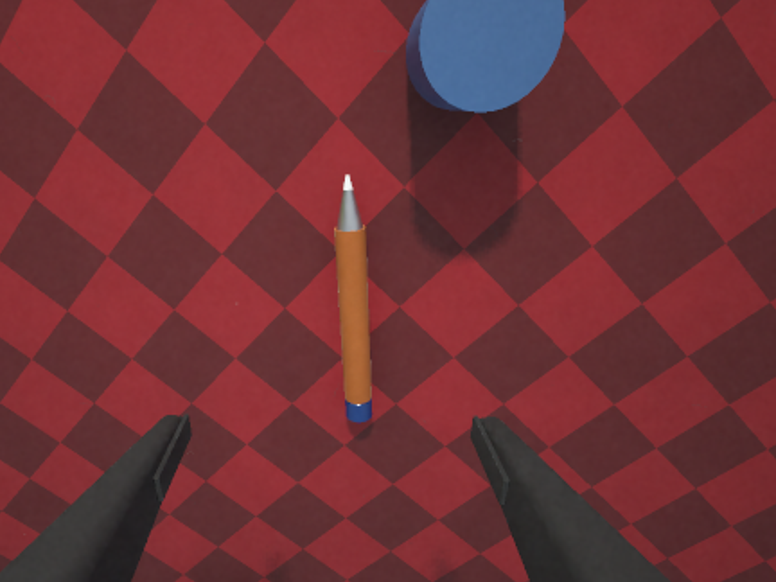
fingertip plane to the spot at pixel (x=277, y=581) = 0.11m
the spot at pixel (x=97, y=243) gripper-relative location = 0.11m left, then 0.03m up, then 0.11m forward
lateral correction for the marker at (x=352, y=306) = 0.01m right
the cylinder at (x=482, y=49) lateral side relative to the gripper = Right
remaining stroke from fingertips to the cylinder at (x=482, y=49) = 0.06m
